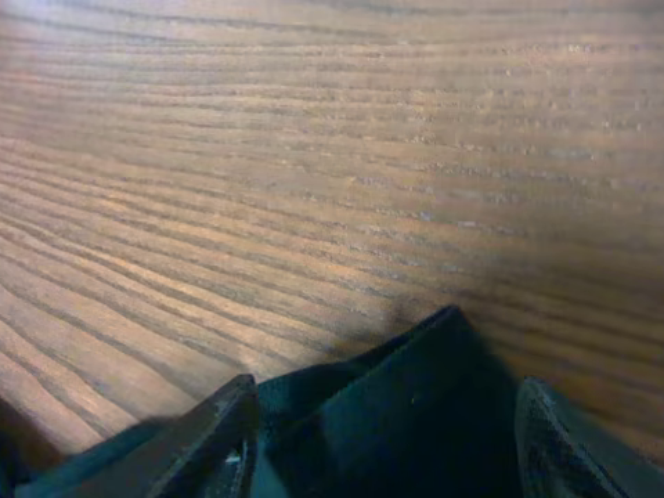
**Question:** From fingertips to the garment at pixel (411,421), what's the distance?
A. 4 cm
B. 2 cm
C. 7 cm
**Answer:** B

